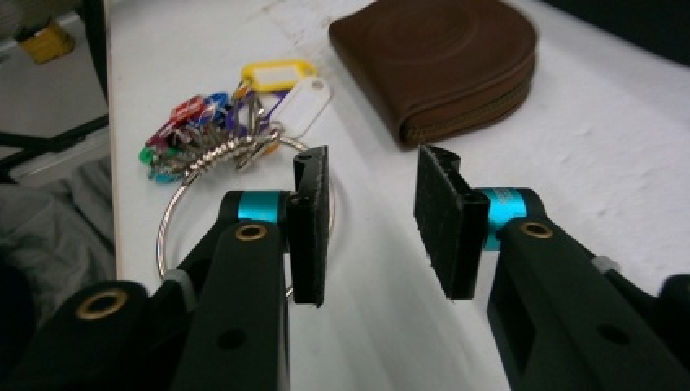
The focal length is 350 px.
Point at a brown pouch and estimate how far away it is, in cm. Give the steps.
Location: (436, 54)
Edge pixels: (358, 84), (533, 34)
Apparent span = √((533 - 358)² + (84 - 34)²) = 182 px
Physical span ≈ 8.6 cm
Distance = focal length · physical span / apparent span = 350 · 8.6 / 182 = 16.5 cm
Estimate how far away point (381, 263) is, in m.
0.144
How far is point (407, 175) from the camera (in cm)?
16.6
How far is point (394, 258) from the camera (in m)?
0.144
